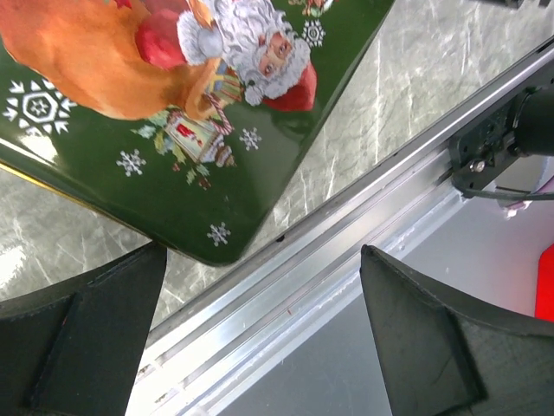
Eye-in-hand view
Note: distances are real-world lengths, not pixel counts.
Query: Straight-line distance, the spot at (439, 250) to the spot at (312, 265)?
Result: It's about 15.3 centimetres.
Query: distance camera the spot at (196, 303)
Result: The camera is 23.5 centimetres from the spot at (196, 303).
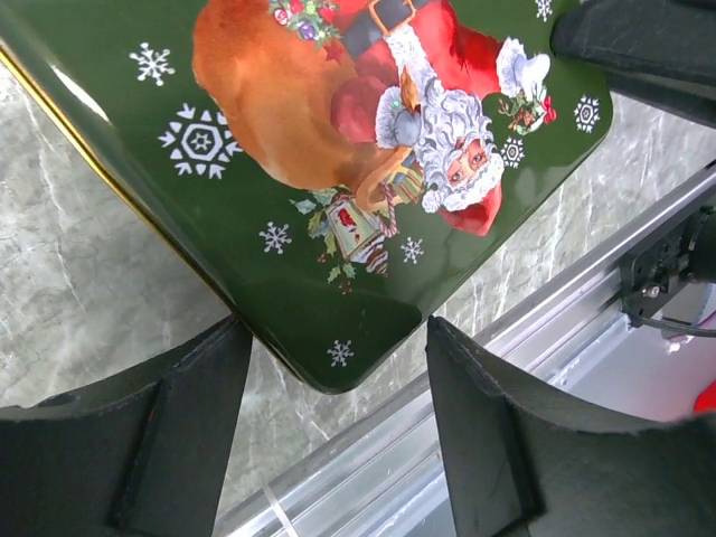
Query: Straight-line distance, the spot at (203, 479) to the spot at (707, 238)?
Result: It's about 41.8 centimetres.
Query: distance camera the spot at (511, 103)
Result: The camera is 15.0 centimetres from the spot at (511, 103).
